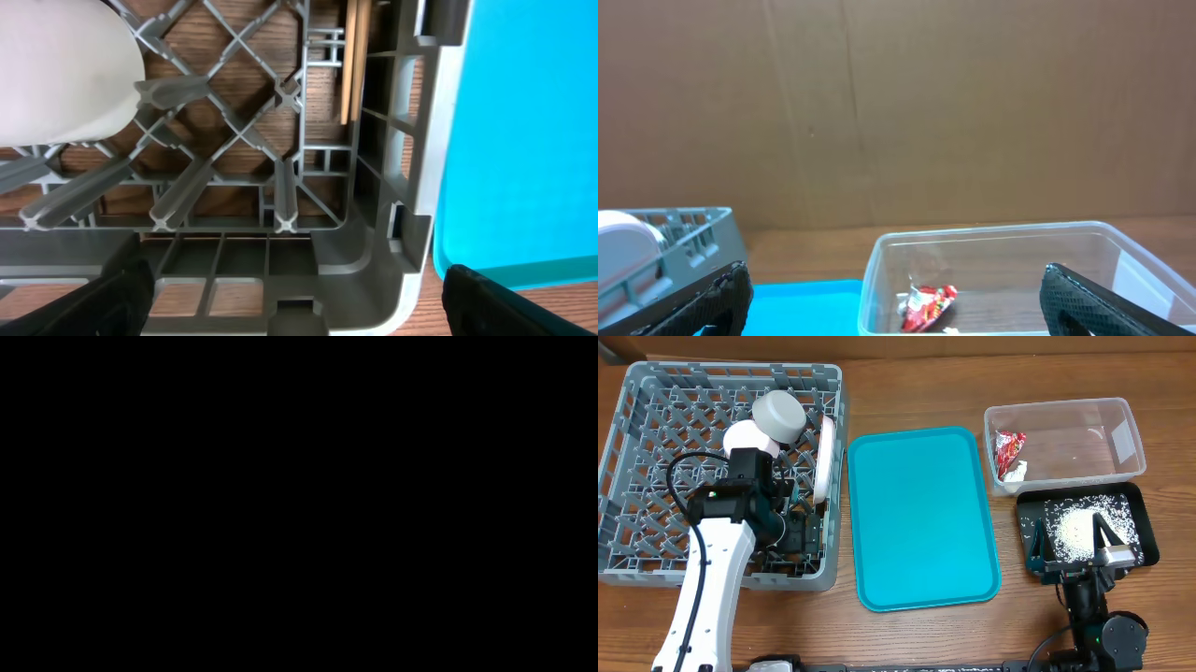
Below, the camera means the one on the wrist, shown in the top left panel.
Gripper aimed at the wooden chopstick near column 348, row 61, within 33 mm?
No
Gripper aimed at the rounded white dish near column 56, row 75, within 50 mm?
No
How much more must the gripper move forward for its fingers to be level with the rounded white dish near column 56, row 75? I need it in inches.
Approximately 1.6 in.
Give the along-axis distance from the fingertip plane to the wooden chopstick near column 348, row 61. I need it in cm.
11.4 cm forward.
